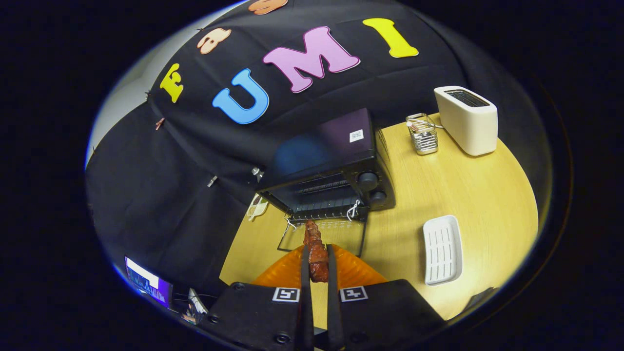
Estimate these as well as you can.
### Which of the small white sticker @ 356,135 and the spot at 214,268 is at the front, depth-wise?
The small white sticker @ 356,135.

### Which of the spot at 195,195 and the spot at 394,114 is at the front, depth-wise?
The spot at 394,114.

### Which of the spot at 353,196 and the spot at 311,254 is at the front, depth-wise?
The spot at 311,254.

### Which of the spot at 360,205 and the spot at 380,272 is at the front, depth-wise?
The spot at 380,272.

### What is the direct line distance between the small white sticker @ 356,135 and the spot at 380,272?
34.2 centimetres.

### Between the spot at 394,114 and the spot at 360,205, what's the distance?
55.4 centimetres.

